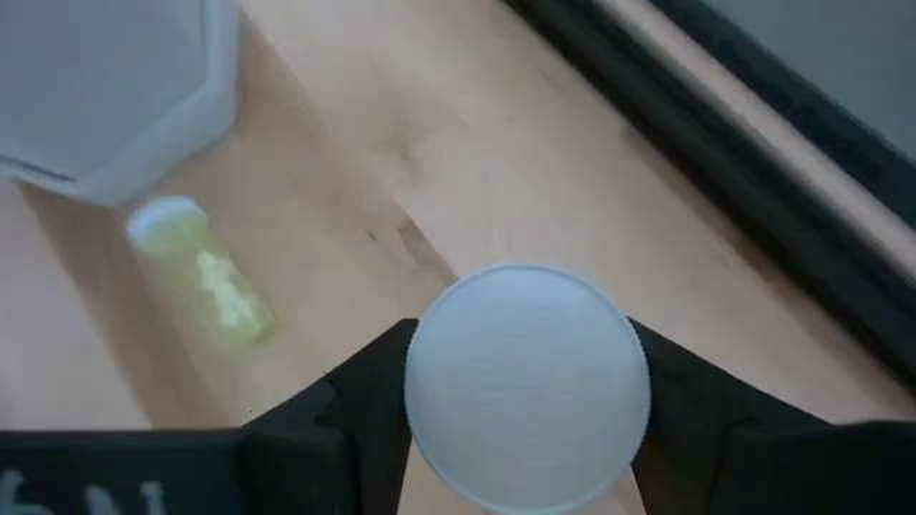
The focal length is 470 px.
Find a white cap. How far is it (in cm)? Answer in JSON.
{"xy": [525, 381], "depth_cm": 8.4}
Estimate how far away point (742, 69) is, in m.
0.19
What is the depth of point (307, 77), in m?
0.21
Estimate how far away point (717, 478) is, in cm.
6.3
